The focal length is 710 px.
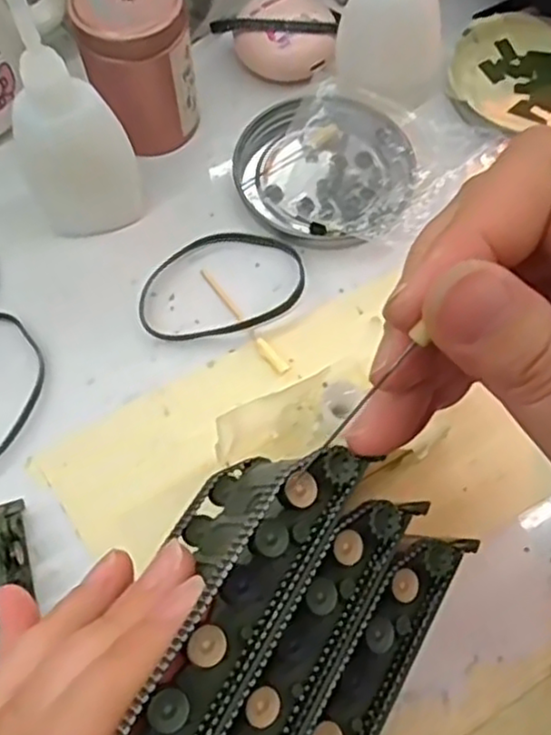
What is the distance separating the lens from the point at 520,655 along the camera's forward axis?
23.7 centimetres

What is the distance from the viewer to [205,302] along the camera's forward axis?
29.7cm

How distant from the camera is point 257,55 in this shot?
1.101 ft

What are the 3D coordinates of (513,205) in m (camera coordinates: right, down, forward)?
(0.045, -0.031, 0.133)

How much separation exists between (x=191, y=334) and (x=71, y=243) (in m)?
0.070

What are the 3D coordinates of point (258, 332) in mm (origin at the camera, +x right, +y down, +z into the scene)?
(-7, -14, 288)

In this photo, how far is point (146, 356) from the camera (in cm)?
28.7

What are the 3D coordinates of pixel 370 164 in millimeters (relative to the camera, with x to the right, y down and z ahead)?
(44, -93, 325)

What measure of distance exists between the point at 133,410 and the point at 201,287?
6.0 cm

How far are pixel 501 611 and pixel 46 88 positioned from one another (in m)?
0.243

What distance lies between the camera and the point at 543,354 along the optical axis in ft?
0.430

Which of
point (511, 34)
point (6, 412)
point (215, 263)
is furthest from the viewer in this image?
point (511, 34)

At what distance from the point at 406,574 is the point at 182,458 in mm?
125

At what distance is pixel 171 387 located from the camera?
0.281m

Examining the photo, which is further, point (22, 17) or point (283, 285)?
point (283, 285)

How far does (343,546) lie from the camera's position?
15.8 centimetres

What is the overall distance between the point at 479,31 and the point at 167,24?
0.167 metres

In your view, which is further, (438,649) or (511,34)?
(511,34)

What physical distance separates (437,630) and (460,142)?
21.2 centimetres

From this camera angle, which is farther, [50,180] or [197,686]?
[50,180]

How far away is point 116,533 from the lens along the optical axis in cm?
25.7

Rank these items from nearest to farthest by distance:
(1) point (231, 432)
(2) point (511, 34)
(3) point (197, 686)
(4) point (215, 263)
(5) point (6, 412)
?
(3) point (197, 686) < (1) point (231, 432) < (5) point (6, 412) < (4) point (215, 263) < (2) point (511, 34)

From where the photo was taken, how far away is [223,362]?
0.284 m
